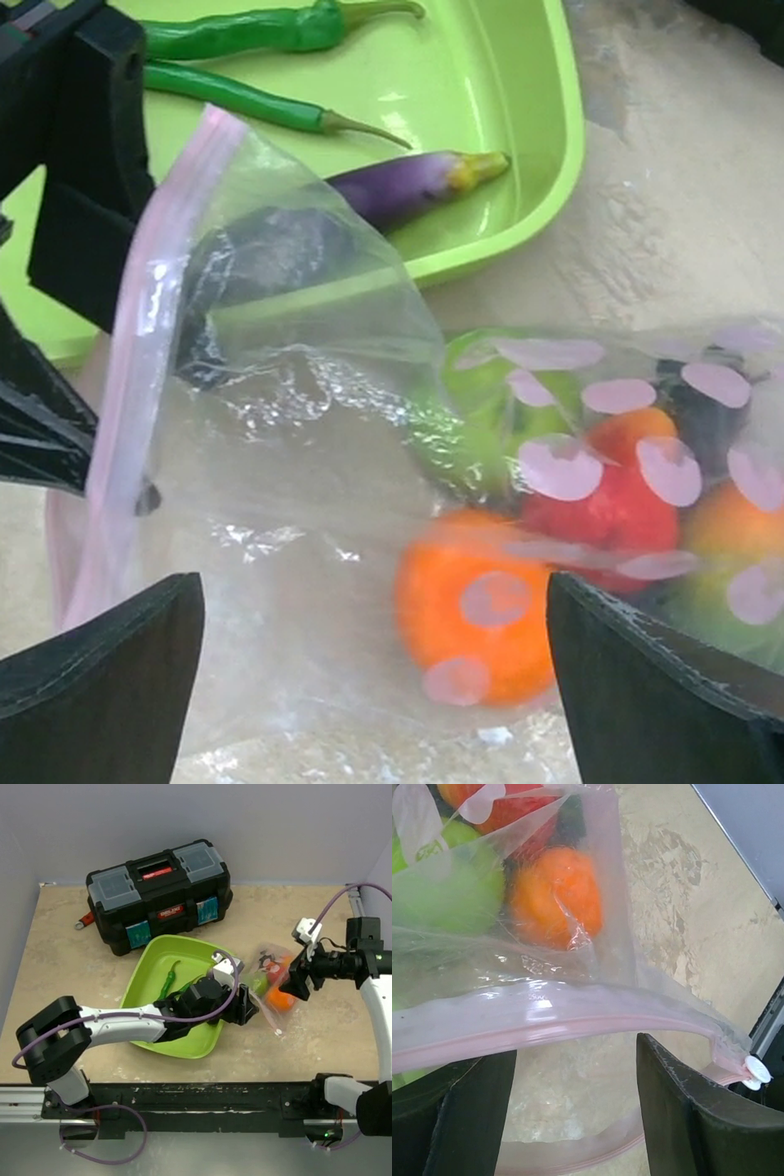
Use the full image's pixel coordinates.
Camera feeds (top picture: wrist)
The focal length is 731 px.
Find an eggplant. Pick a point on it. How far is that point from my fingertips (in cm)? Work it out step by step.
Where the fingertips would meet: at (372, 585), depth ≈ 14.6 cm
Eggplant: at (415, 182), depth ≈ 36.5 cm
Ahead = object depth − fingertip depth = 36.5 − 14.6 = 21.9 cm
Right of the fingertips ≈ 1.8 cm
Down from the fingertips ≈ -14.8 cm
Distance = √(ahead² + right² + down²) = √(21.9² + 1.8² + (-14.8)²) = 26.5 cm
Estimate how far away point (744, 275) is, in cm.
38.8
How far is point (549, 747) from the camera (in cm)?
34.0
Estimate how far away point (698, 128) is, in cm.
40.8
